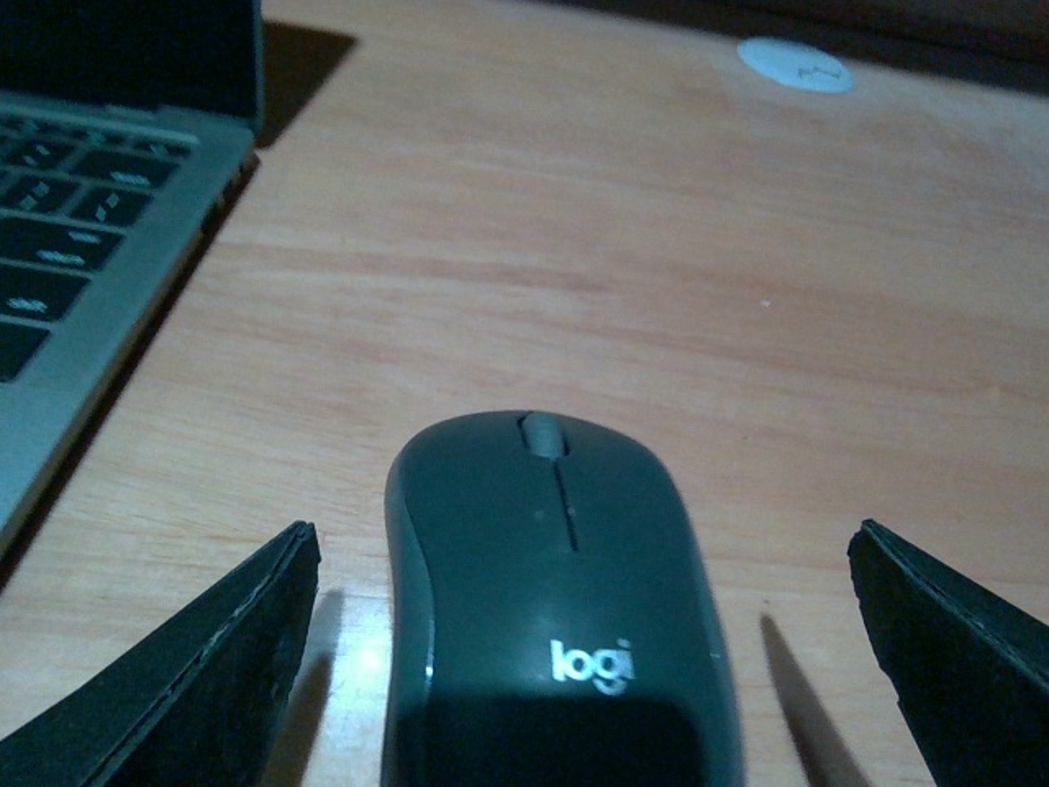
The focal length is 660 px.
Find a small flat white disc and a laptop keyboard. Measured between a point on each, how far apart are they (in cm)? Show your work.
Small flat white disc: at (795, 63), depth: about 37.5 cm
Laptop keyboard: at (74, 264), depth: about 16.2 cm
Difference across the image: about 31.5 cm
Depth difference = 37.5 - 16.2 = 21.3 cm
Distance = sqrt(difference across the image^2 + depth difference^2) = sqrt(31.5^2 + 21.3^2) = 38.0 cm
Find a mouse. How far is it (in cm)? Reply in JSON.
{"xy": [558, 609], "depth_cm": 9.4}
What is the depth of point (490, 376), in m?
0.179
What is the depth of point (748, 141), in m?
0.300
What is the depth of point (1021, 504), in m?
0.179
